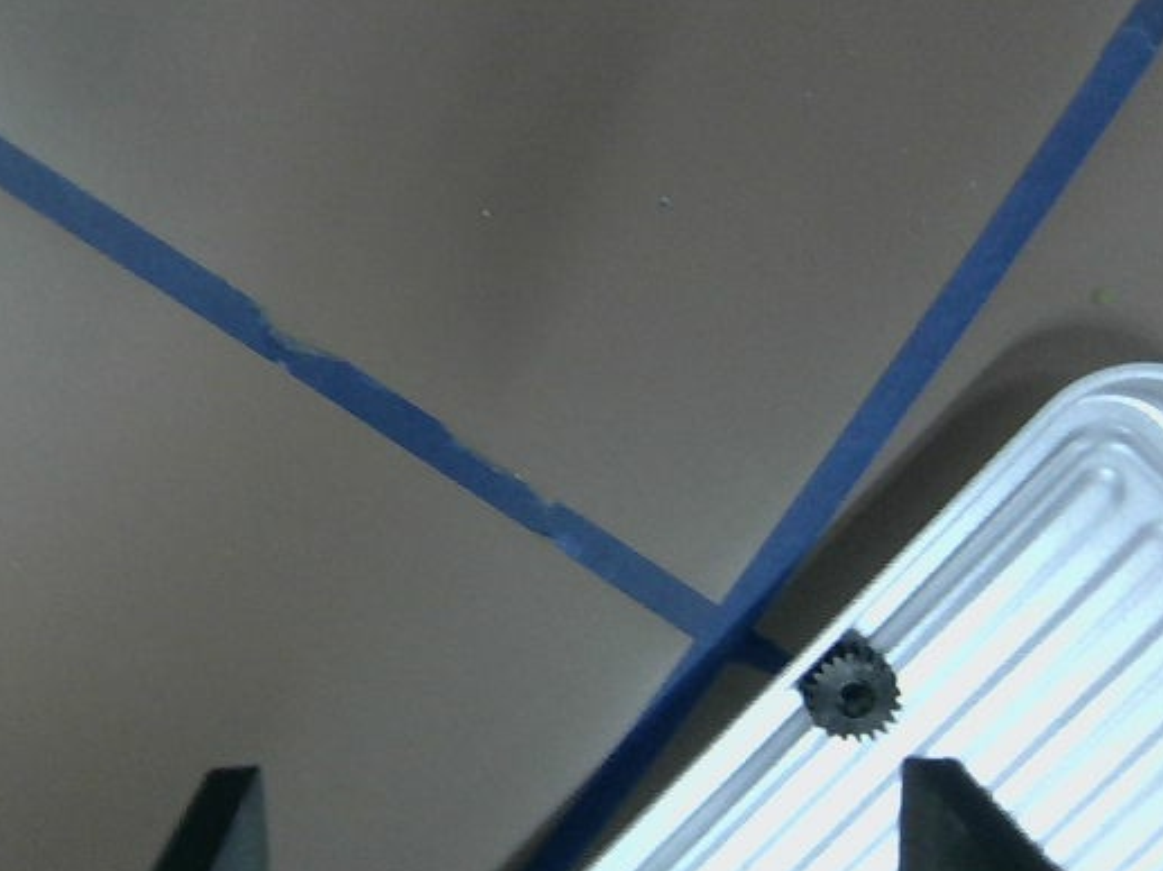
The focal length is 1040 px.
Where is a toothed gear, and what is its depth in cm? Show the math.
Position in the image: (849, 690)
Opposite edges: (820, 661), (885, 726)
Apparent span = √((885 − 820)² + (726 − 661)²) = 92 px
True span ≈ 2.1 cm
Depth = focal length × true span / apparent span = 1040 × 2.1 / 92 = 23.7 cm
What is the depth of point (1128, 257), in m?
0.24
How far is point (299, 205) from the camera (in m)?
0.24
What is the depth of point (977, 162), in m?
0.23
